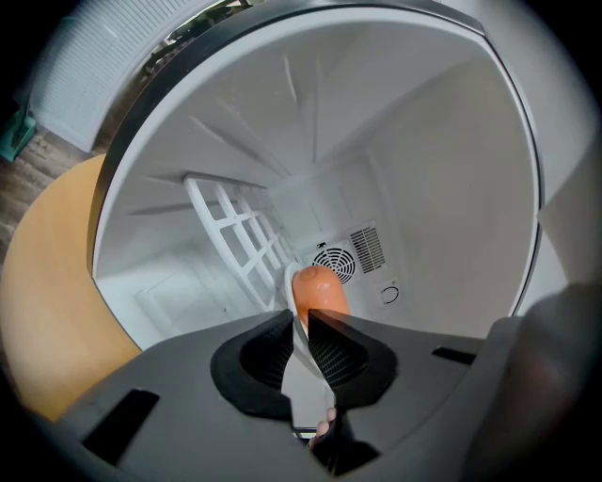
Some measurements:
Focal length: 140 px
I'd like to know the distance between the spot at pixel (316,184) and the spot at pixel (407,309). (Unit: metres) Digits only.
0.333
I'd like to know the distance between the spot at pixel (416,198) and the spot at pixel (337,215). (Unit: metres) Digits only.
0.121
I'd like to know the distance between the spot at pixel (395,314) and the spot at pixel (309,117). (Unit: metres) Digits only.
0.380
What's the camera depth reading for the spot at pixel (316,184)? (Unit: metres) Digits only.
0.220
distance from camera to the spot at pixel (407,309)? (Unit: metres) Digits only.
0.260
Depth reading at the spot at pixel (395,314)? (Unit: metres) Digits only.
0.268
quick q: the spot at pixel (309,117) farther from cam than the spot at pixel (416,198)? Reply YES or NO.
NO
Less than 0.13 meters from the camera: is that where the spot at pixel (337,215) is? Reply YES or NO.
NO
